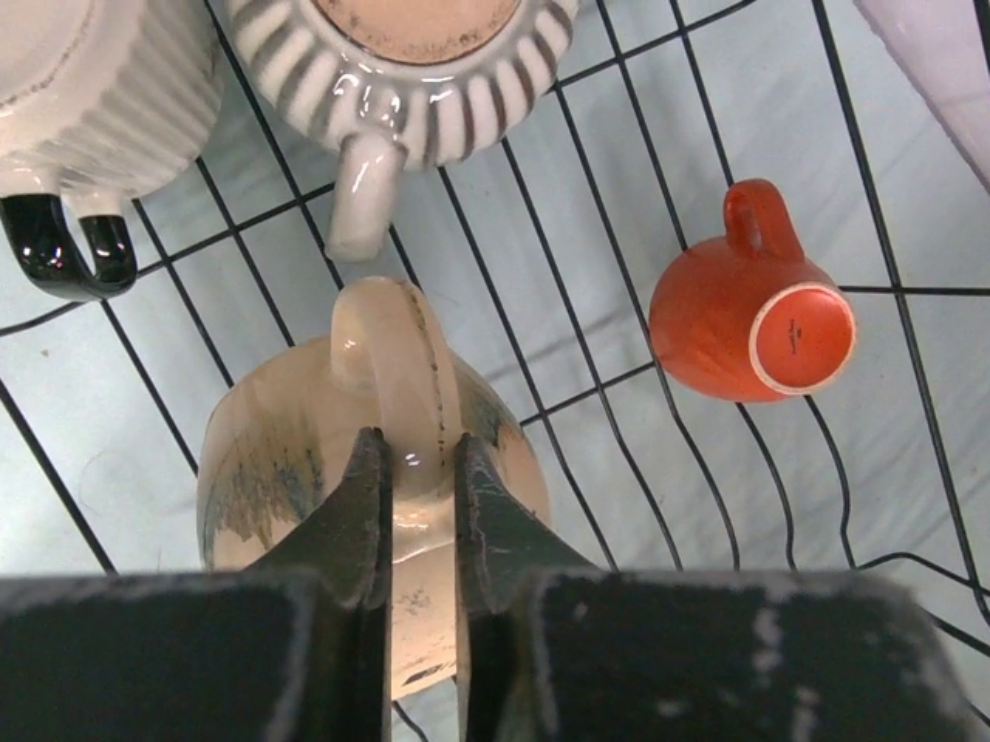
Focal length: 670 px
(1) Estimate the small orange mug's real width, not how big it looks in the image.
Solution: Approximately 6 cm
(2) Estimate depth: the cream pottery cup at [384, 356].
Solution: Approximately 14 cm
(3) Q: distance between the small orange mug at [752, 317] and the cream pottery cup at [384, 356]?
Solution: Approximately 14 cm
